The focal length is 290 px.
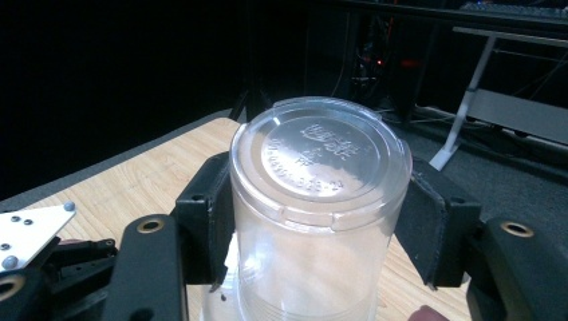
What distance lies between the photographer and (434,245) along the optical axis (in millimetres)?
74

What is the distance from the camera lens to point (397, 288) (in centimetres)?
35.6

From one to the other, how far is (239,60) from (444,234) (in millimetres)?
1553

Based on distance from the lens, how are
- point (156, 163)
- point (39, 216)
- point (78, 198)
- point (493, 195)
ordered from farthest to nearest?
point (493, 195)
point (156, 163)
point (78, 198)
point (39, 216)

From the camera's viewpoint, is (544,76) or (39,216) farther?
(544,76)

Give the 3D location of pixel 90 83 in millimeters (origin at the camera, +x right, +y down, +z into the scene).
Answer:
(-695, -276, 1041)

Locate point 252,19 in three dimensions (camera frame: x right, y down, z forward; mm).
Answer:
(-147, -672, 1384)

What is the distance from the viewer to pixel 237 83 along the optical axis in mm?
1576

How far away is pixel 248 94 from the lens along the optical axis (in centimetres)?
160.5

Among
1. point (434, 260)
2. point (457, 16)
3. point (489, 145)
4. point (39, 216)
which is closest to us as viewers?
point (434, 260)

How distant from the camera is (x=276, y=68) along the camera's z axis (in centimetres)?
154.3

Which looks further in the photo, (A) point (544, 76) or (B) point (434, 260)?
(A) point (544, 76)

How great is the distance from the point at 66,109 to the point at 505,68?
1.923 meters

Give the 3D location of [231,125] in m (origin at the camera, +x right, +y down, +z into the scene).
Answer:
(-0.122, -0.082, 0.681)

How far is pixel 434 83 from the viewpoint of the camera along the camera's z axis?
6.188 feet

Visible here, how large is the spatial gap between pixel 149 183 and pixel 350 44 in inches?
47.96

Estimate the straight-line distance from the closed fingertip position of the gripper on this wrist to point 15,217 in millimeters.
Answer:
191

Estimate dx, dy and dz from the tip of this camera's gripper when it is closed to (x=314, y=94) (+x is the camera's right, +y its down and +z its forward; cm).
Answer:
(15.3, -35.5, 143.0)

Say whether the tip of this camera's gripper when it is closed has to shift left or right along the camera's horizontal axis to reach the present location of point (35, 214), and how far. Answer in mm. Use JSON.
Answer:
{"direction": "left", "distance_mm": 169}

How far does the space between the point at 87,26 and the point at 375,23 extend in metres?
1.536

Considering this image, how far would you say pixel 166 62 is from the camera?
47.90 inches

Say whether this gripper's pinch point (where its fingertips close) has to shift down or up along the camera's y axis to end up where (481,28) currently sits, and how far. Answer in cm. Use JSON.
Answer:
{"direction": "up", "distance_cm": 38.7}

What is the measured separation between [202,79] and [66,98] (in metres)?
0.560

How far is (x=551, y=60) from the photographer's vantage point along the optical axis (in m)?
1.311

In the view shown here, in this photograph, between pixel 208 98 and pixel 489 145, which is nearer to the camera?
pixel 208 98

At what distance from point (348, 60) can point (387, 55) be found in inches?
21.79

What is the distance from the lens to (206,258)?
0.239 feet
